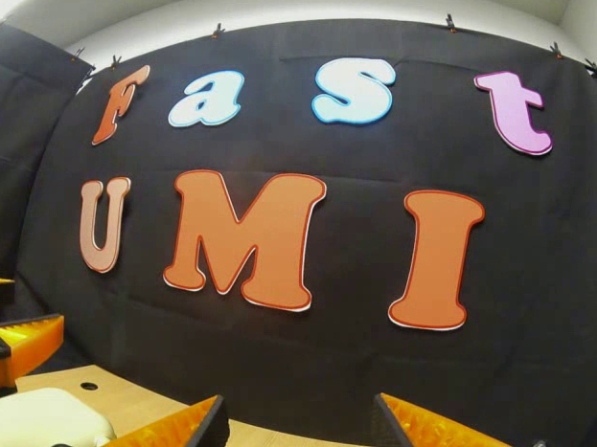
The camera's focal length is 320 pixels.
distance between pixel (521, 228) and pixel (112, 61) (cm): 163.9
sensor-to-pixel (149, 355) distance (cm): 69.5
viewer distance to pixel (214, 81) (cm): 79.1
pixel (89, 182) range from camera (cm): 85.4
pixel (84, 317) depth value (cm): 78.2
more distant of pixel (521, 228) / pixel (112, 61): pixel (112, 61)
